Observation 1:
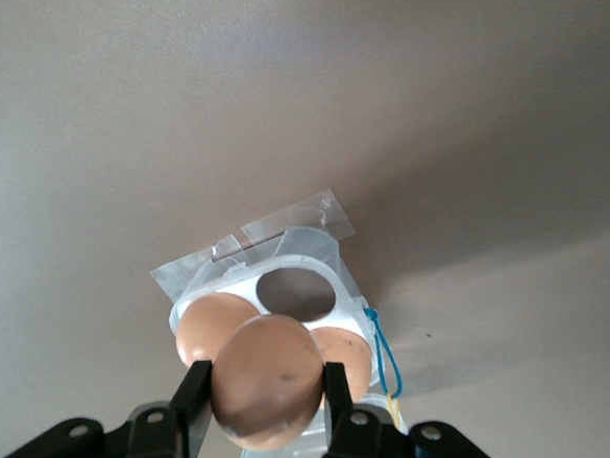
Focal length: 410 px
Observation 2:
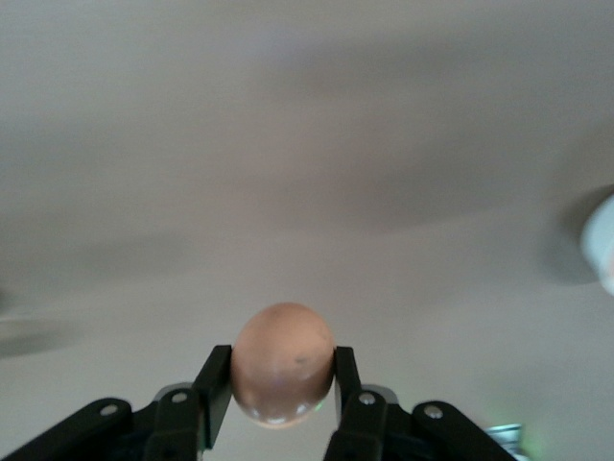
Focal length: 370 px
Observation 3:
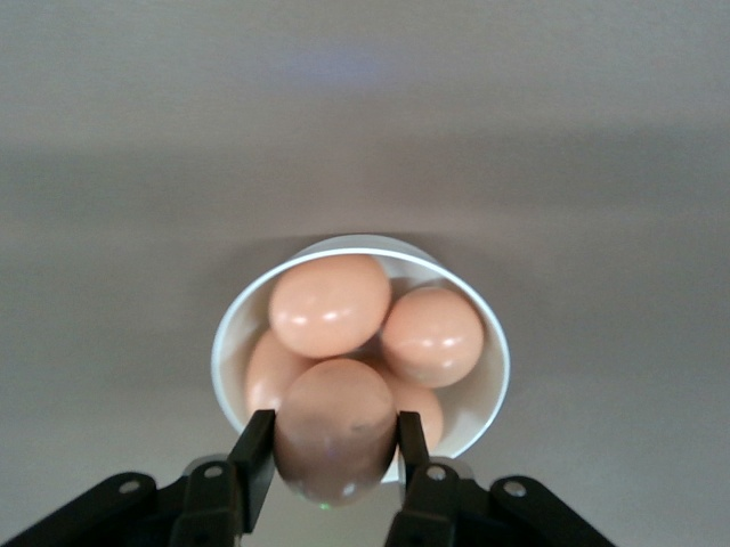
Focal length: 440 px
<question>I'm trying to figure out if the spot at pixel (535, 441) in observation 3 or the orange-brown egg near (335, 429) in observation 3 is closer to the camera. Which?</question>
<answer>the orange-brown egg near (335, 429) in observation 3</answer>
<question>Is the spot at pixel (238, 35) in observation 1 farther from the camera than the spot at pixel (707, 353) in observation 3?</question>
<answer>no</answer>
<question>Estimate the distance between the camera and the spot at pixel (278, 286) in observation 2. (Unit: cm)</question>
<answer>35.9 centimeters</answer>
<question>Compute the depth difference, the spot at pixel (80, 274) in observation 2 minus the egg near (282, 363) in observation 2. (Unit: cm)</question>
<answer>19.6 centimeters</answer>
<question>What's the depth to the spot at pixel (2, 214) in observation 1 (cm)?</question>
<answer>23.8 centimeters</answer>
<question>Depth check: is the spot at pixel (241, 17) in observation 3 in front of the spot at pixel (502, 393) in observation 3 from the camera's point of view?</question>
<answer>yes</answer>
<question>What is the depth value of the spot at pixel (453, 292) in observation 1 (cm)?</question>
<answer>23.0 centimeters</answer>
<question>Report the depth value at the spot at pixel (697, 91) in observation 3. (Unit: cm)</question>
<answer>16.9 centimeters</answer>
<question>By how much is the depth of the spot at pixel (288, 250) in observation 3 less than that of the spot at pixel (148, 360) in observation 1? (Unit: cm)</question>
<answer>9.4 centimeters</answer>
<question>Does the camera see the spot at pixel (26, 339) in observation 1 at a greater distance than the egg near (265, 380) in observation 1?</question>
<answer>yes</answer>
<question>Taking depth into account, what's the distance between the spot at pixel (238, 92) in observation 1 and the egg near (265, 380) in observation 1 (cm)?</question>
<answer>12.5 centimeters</answer>
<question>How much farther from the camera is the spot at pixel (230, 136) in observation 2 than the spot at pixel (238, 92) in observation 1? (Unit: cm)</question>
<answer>9.7 centimeters</answer>
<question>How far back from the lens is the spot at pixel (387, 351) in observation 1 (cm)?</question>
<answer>23.0 centimeters</answer>
